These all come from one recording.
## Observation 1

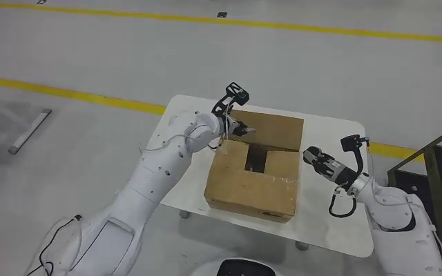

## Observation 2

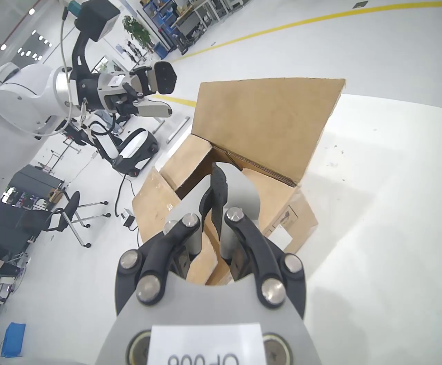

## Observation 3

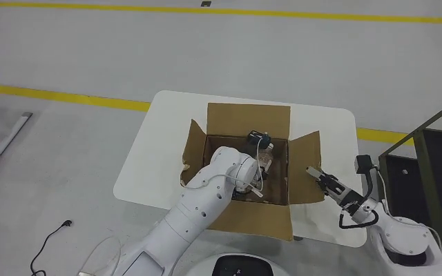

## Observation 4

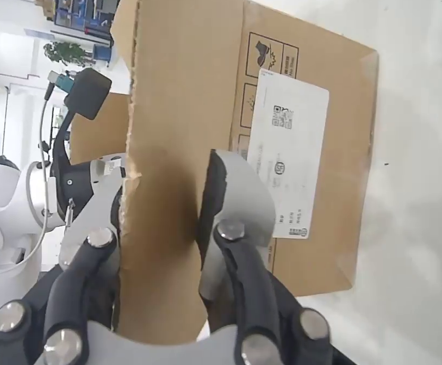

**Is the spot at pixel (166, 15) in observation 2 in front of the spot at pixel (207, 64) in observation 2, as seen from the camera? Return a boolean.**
false

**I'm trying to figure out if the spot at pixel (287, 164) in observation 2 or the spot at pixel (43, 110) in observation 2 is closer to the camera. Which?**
Pretty sure it's the spot at pixel (287, 164) in observation 2.

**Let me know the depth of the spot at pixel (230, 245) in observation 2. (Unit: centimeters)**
Roughly 8.8 cm.

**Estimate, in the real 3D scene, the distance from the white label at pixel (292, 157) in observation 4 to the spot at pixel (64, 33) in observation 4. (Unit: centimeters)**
594.6 cm

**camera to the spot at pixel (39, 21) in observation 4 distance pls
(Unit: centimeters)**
416.2 cm from the camera.

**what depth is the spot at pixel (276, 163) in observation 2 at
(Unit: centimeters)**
Maybe 21.6 cm.

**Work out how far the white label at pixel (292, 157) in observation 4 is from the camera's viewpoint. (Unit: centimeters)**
Estimated at 22.3 cm.

